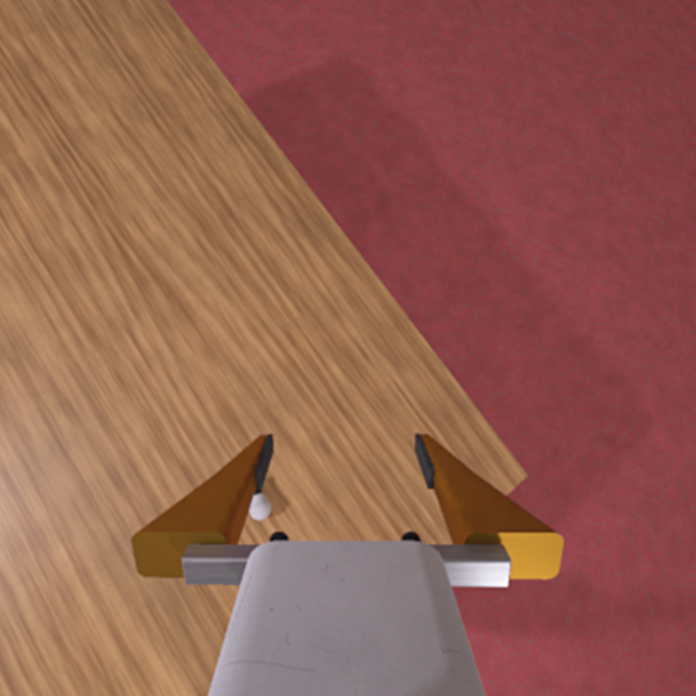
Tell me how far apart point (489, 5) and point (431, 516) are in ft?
7.444

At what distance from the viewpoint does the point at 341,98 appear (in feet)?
4.817

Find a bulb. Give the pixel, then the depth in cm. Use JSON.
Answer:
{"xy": [259, 505], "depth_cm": 40.9}

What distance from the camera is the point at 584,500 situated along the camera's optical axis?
1.215 meters

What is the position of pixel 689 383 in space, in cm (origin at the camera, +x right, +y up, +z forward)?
(119.7, -12.6, 140.9)

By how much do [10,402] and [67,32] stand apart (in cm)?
54.0

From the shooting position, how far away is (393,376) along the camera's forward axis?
0.501 metres

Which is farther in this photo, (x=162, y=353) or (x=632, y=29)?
(x=632, y=29)

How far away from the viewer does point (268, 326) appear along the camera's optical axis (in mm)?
486

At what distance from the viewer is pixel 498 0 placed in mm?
1801

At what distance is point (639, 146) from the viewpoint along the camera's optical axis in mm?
1703

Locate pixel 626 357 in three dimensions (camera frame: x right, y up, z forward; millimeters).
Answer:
(969, -34, 1389)

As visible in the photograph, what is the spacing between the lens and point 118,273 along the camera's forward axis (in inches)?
18.43

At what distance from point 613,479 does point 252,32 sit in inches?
80.26

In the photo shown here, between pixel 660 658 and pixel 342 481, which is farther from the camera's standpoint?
pixel 660 658

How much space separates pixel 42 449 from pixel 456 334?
3.690ft

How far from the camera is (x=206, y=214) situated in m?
0.512
